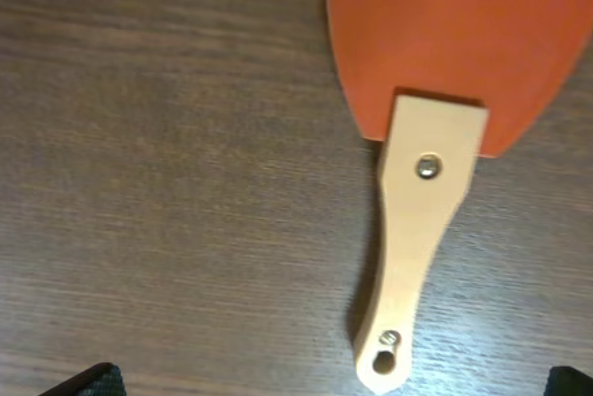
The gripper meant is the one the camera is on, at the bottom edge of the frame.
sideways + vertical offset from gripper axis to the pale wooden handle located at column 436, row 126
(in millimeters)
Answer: 38 to the right; 38 up
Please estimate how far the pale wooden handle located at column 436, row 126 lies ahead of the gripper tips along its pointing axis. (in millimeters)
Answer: 88
